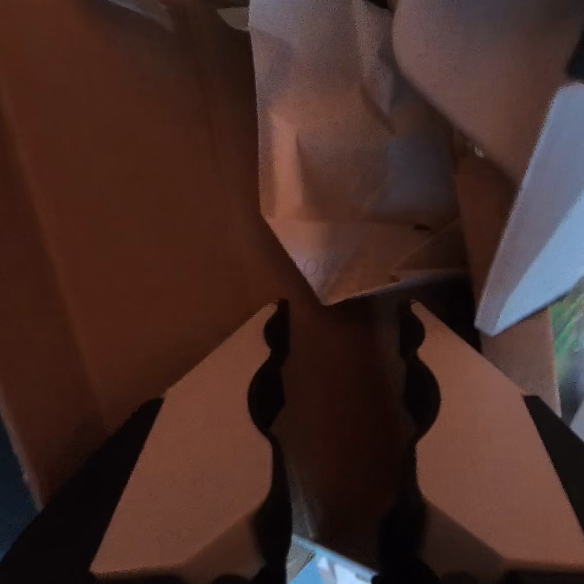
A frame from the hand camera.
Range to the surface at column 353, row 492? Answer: Somewhere near 15.1 cm.
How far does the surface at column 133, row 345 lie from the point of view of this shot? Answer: Close to 12.4 cm.
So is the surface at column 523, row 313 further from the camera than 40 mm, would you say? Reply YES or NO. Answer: YES
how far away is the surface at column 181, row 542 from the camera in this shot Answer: Roughly 6.4 cm.
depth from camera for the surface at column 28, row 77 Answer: About 11.9 cm.
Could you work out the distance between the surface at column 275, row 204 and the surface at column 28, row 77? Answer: About 6.8 cm apart.
